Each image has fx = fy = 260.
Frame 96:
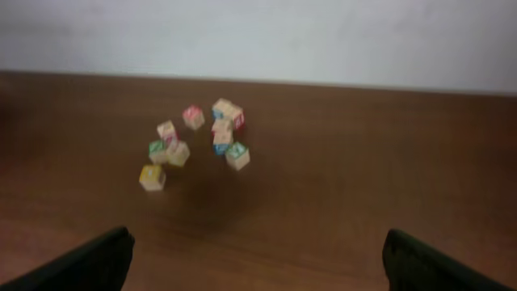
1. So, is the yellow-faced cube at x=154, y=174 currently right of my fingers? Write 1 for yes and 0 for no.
0
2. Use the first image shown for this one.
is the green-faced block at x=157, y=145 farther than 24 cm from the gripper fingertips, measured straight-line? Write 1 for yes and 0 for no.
1
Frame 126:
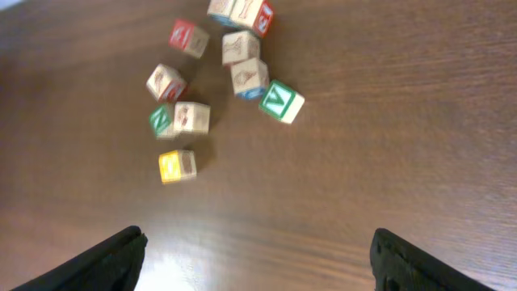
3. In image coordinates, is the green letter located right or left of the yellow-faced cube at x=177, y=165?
Right.
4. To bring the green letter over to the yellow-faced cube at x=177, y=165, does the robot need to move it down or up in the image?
Down.
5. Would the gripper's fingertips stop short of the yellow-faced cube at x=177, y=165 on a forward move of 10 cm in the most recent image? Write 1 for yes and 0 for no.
1
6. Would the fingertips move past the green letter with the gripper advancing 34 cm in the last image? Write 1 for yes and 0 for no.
1
